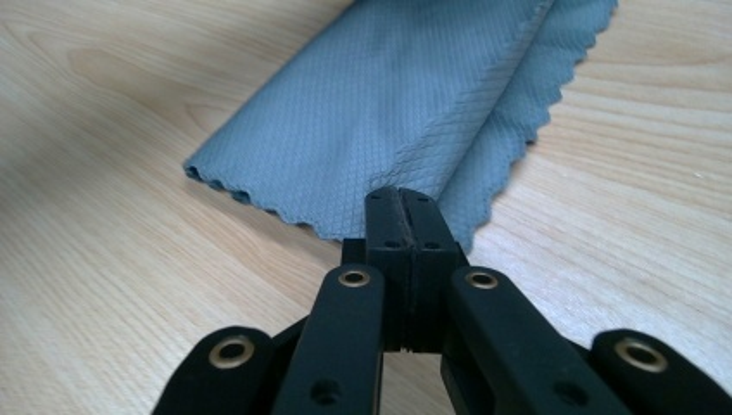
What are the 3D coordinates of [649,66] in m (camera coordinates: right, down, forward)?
(0.118, -0.059, 0.154)

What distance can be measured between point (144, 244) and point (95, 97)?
118 mm

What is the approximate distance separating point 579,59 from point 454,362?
14.8 centimetres

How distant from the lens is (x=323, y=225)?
123mm

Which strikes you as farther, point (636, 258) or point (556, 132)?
point (556, 132)

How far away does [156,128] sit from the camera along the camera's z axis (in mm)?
184

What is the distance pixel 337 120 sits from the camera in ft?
0.538

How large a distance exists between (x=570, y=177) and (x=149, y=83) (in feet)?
0.707

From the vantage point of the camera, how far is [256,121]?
16.4 cm

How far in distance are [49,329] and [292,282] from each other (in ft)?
0.291

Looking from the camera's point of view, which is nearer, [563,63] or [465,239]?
[465,239]

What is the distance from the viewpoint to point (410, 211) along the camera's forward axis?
0.097m

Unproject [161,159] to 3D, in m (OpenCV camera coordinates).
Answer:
(-0.093, -0.022, 0.171)

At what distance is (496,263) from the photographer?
11.9cm

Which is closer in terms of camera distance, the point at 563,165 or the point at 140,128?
the point at 563,165

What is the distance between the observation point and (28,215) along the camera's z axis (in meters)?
0.164

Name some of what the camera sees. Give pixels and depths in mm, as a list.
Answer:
- table (113,260): 143 mm
- cloth (389,111): 160 mm

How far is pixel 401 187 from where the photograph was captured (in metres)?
0.117
